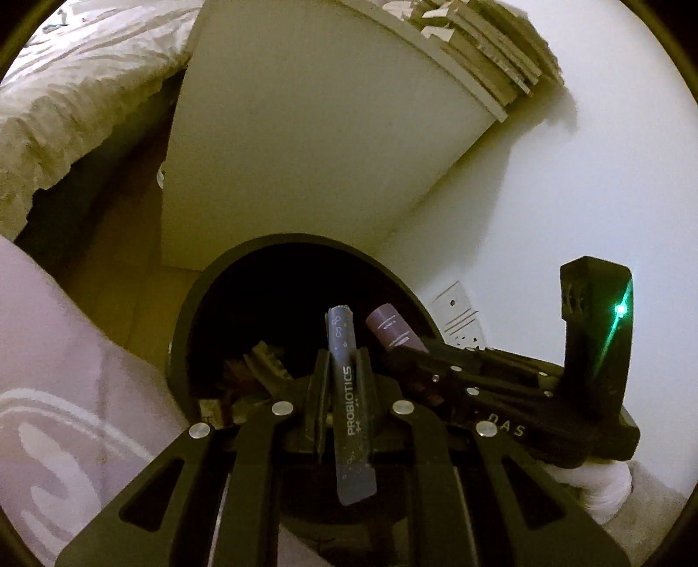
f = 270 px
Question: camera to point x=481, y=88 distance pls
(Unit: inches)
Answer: 13.1 in

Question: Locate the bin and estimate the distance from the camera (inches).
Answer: x=192, y=305, 6.7 in

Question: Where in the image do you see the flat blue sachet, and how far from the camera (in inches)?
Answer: x=351, y=401, 4.1 in

